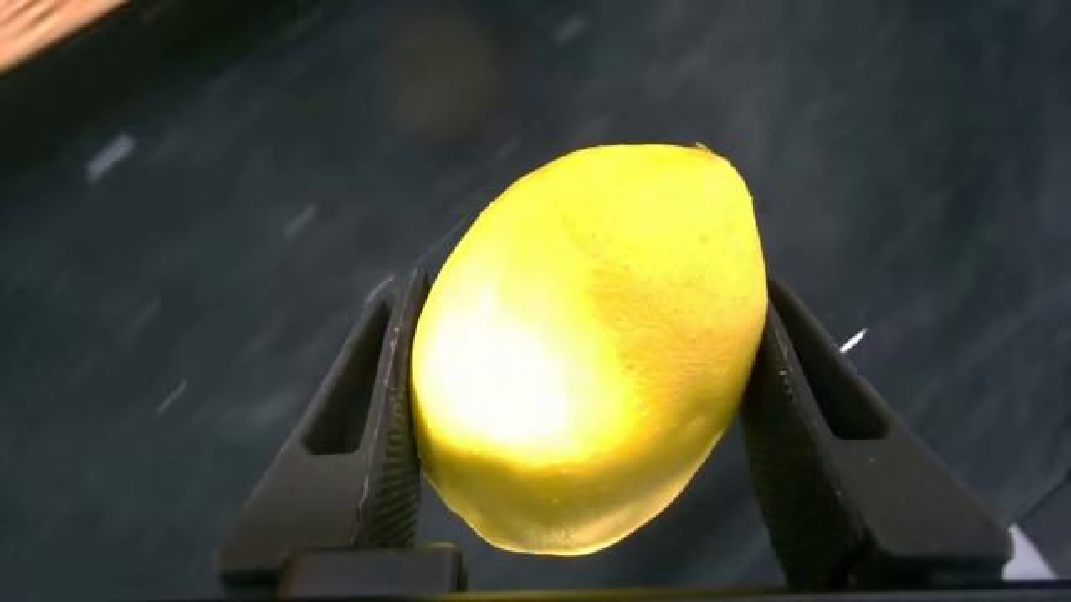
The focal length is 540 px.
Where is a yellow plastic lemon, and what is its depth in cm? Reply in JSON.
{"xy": [589, 326], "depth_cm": 8.1}
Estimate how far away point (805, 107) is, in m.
0.238
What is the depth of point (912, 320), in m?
0.286
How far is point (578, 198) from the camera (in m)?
0.089
